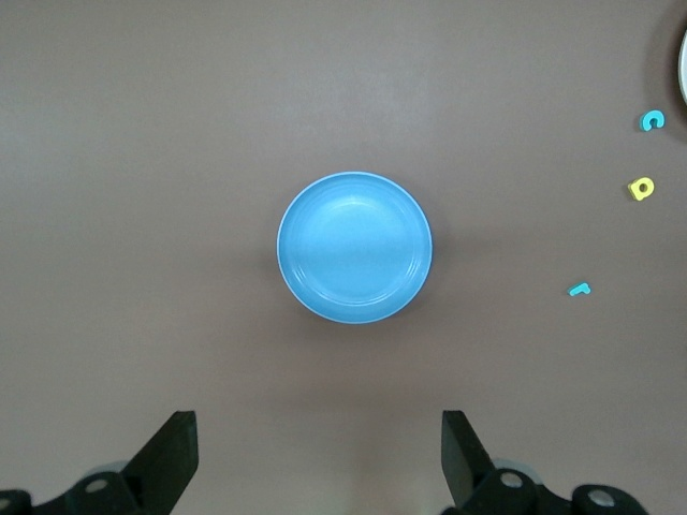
object width the blue plate (cm): 19.6
the blue plate depth (from camera) (cm): 54.4
